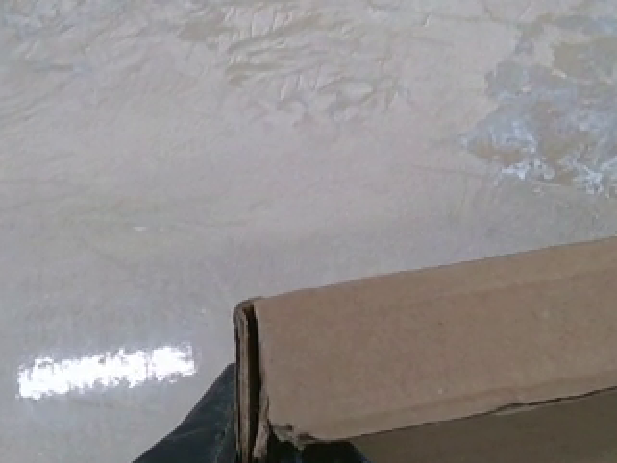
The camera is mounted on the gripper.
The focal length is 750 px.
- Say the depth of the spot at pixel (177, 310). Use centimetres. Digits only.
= 28.4
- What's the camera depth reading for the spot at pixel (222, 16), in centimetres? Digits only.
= 31.9
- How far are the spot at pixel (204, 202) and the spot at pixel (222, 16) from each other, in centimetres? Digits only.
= 8.3
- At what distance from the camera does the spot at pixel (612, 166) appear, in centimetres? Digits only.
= 29.7
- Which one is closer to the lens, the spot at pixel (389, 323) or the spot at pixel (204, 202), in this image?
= spot at pixel (389, 323)
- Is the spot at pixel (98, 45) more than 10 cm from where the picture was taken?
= yes
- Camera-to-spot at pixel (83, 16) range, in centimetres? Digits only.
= 32.0
